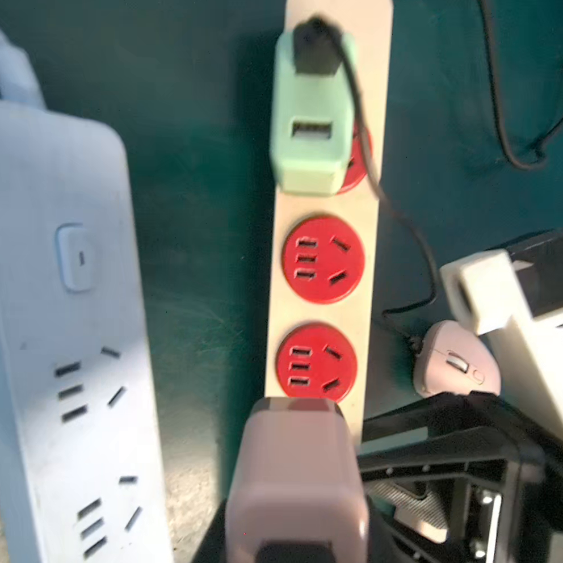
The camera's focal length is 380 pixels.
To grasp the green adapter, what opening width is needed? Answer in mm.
approximately 29 millimetres

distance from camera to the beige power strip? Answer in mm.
approximately 152 millimetres

